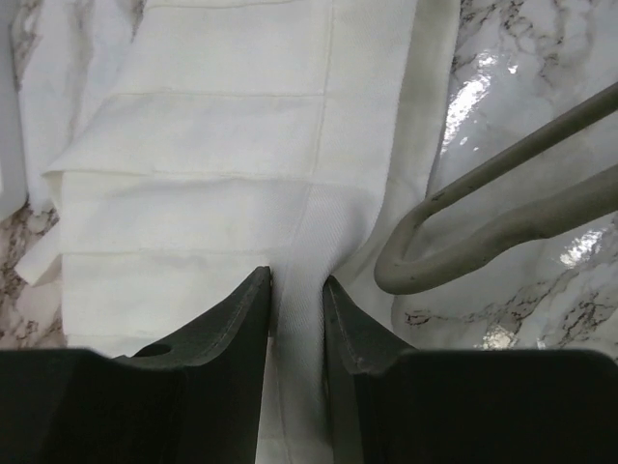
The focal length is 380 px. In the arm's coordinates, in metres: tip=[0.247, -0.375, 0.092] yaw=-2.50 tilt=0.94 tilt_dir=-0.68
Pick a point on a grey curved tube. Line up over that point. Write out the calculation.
Grey curved tube: pixel (546, 217)
Where the gripper would land: (295, 284)
Error right in the image ≈ 0.077 m
Error up in the image ≈ 0.021 m
Image right, in the arm's axes = (cos(yaw), sin(yaw)) = (cos(-2.50), sin(-2.50)) = (-0.801, -0.598)
Image up, in the arm's axes = (-sin(yaw), cos(yaw)) = (0.598, -0.801)
Move = error right × image right + error up × image up = 0.077 × (-0.801, -0.598) + 0.021 × (0.598, -0.801) = (-0.049, -0.063) m
New position = tip + move = (0.247, -0.375) + (-0.049, -0.063) = (0.198, -0.438) m
Distance to move = √((-0.049)² + (-0.063)²) = 0.080 m
Lined up already (within 0.02 m)? 0.080 ≥ 0.02, so no
